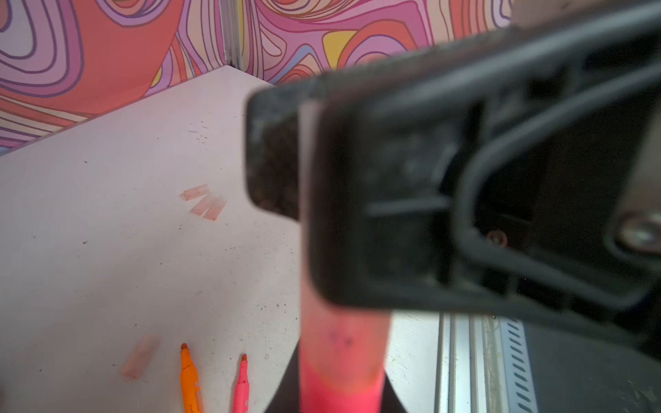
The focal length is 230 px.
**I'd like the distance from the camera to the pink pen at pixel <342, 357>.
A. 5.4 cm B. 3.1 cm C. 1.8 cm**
A

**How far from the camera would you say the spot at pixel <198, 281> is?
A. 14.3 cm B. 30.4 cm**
B

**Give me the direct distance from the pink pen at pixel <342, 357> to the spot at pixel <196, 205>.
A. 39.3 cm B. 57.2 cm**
A

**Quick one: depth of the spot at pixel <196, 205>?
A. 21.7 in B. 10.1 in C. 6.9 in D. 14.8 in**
D

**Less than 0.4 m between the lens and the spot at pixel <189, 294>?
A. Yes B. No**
A

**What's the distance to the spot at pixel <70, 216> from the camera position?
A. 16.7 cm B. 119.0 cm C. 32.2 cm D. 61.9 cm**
C

